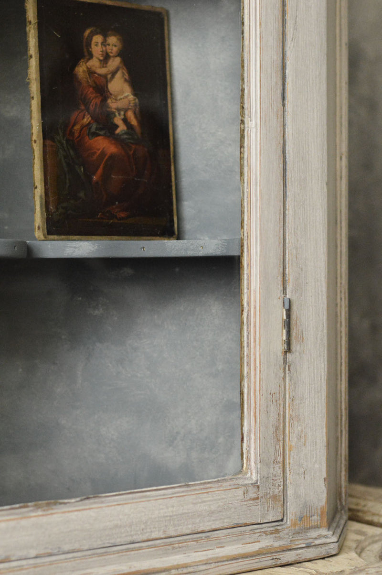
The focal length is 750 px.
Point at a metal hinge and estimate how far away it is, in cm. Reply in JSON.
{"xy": [286, 324], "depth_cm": 83.1}
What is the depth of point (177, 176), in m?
0.825
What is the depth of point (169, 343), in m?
0.820
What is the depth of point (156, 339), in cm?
82.0
